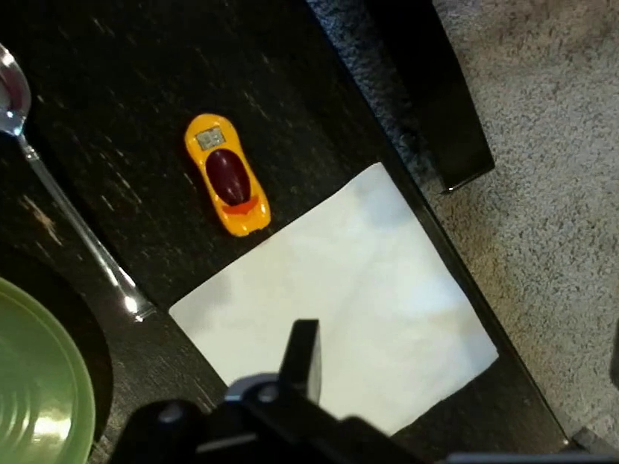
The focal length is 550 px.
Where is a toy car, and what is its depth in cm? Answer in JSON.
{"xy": [228, 177], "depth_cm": 31.8}
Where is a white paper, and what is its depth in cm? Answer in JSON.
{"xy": [347, 298], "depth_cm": 36.6}
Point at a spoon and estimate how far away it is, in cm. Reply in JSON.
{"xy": [40, 165], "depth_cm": 30.9}
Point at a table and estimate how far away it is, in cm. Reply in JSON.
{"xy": [131, 68], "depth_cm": 31.6}
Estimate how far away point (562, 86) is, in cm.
79.8
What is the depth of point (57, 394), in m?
0.33
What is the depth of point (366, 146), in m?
0.35
